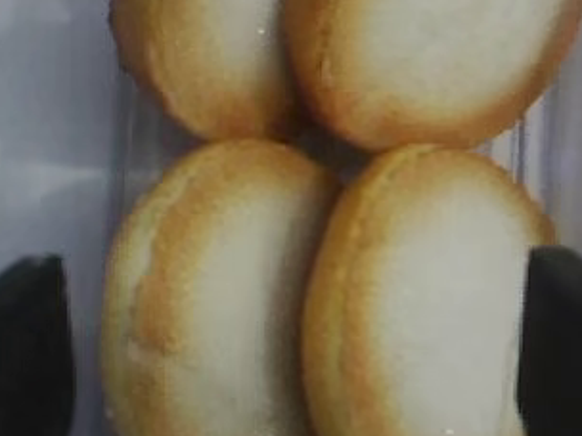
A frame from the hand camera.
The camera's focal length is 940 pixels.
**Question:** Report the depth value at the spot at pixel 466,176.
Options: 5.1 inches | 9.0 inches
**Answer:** 9.0 inches

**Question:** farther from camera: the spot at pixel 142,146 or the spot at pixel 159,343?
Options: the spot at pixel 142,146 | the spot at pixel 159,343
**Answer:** the spot at pixel 142,146

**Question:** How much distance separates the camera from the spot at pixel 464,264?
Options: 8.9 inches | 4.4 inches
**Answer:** 8.9 inches

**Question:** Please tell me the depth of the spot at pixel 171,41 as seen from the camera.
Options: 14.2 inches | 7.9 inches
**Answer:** 7.9 inches

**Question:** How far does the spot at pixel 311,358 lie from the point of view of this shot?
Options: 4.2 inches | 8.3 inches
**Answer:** 8.3 inches

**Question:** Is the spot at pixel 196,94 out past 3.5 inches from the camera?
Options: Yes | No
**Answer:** Yes

